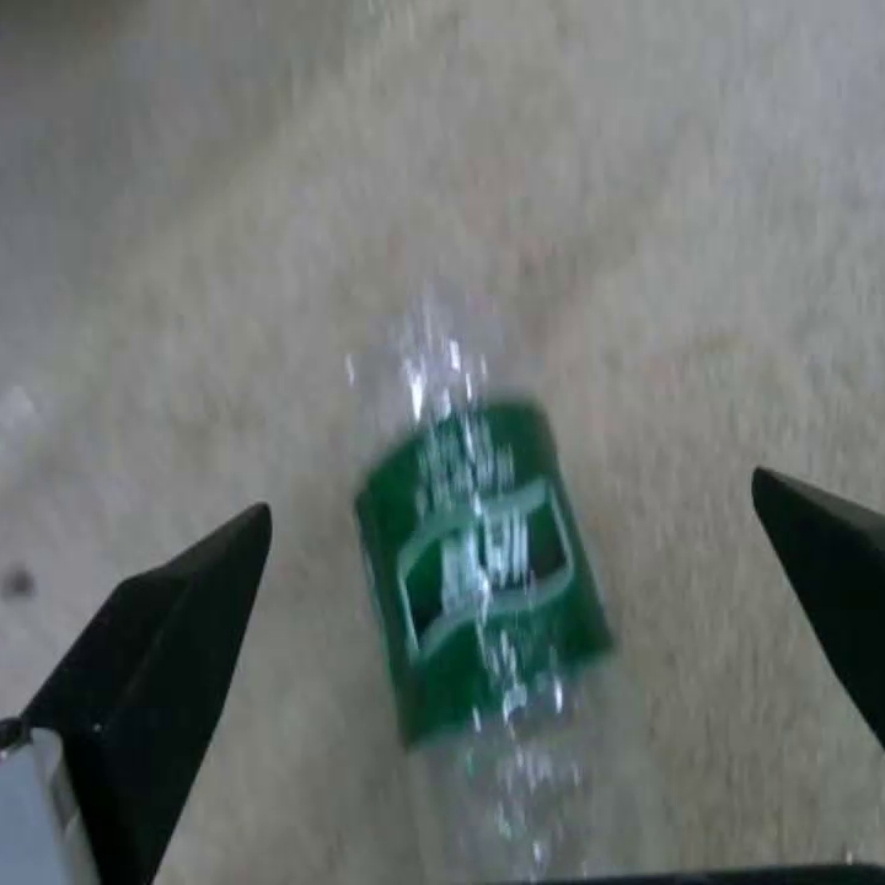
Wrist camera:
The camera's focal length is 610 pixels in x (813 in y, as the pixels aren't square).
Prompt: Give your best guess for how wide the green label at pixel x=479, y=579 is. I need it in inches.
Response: 2.1

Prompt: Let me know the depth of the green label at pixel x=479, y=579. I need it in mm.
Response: 135

